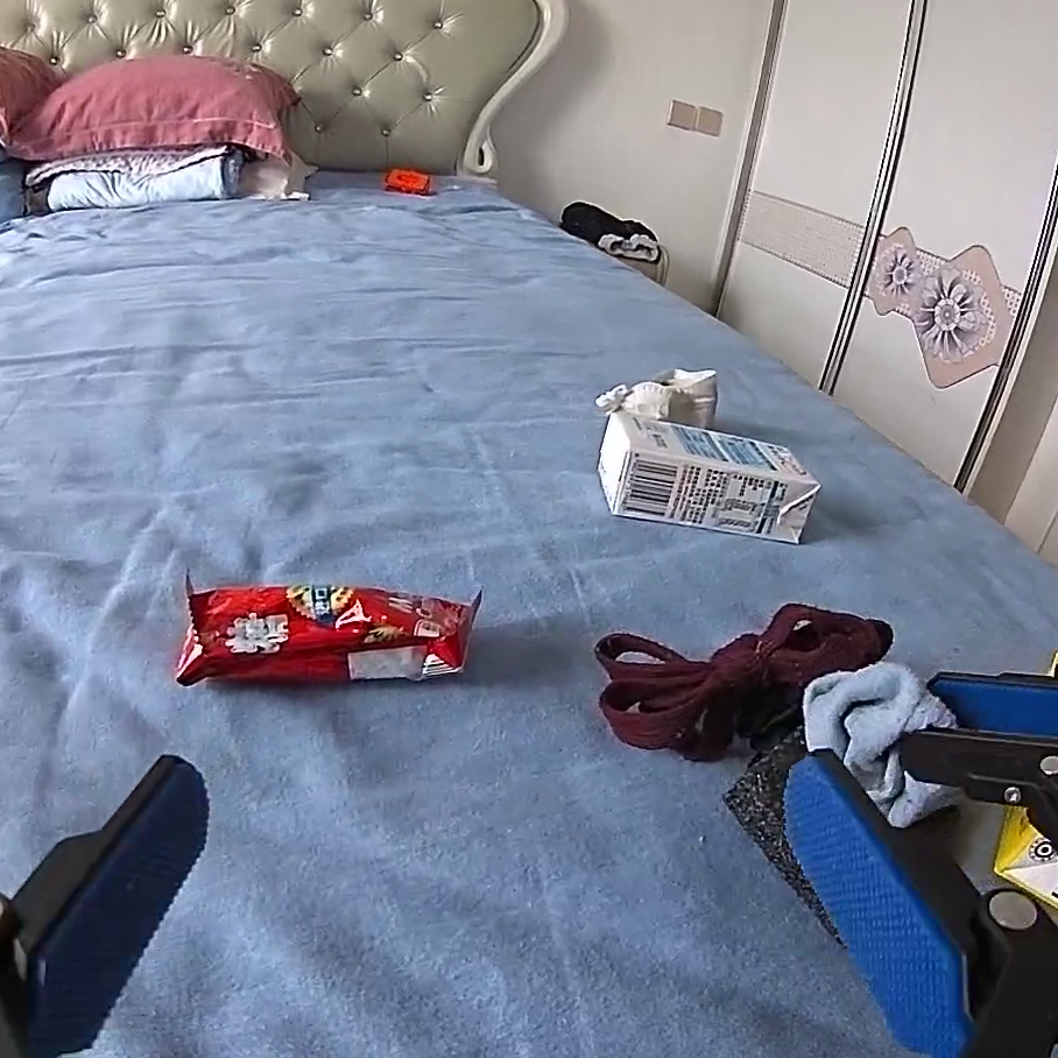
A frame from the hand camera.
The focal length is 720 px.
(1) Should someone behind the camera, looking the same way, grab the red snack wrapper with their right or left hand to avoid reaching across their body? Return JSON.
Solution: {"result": "left"}
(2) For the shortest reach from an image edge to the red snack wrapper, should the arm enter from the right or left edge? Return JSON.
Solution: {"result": "left"}
